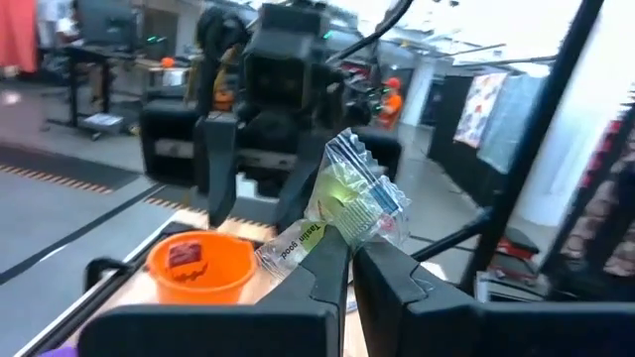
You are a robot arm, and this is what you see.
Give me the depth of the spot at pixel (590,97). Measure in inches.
130.9 inches
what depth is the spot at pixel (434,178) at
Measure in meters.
5.235 meters
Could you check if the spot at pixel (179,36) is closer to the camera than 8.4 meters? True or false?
true
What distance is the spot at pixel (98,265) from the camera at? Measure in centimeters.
60.0 centimeters
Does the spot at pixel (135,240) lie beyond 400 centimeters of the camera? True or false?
false
